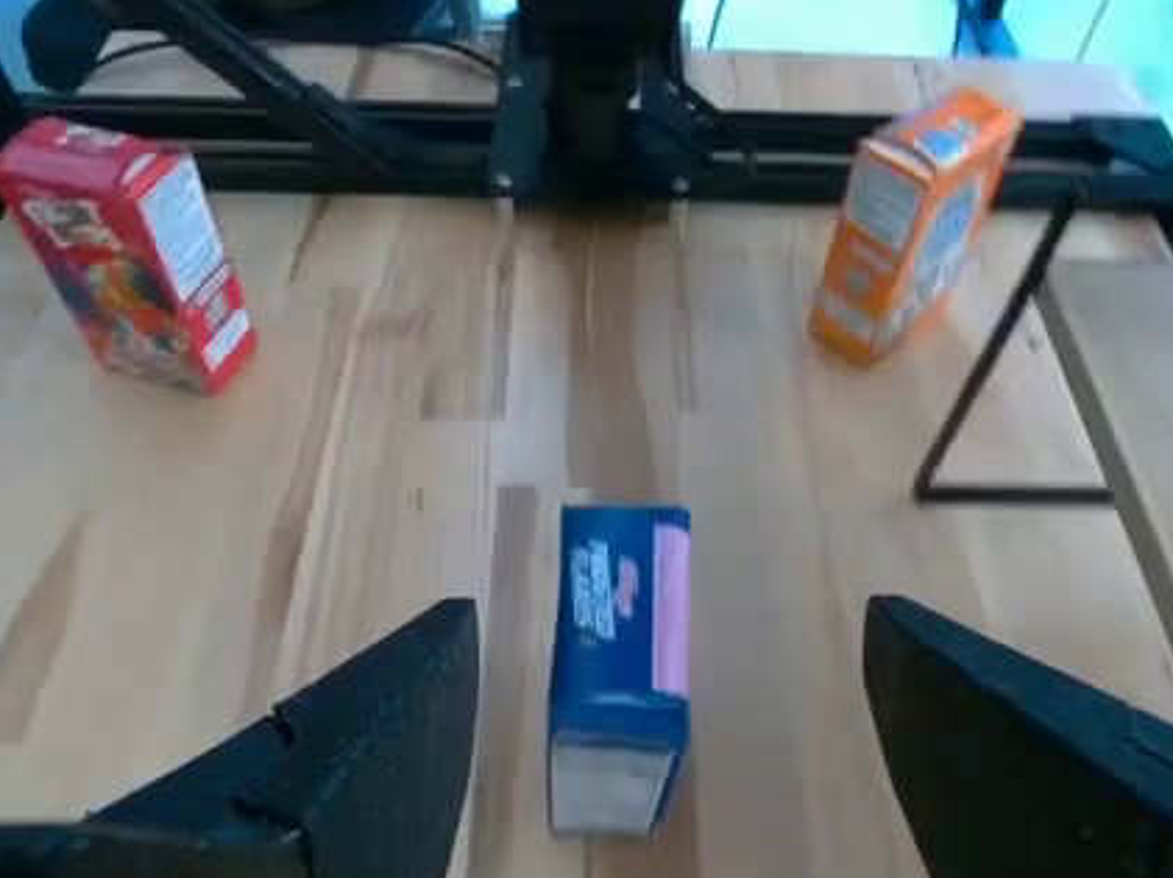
Query: If the hand sits mid-frame, which side of it, left or right, has less room to spare because of the orange box at (929,165)?
Result: right
Query: In a top-bottom mirrored copy of this photo, which side shows the orange box at (929,165), left or right?
Result: right
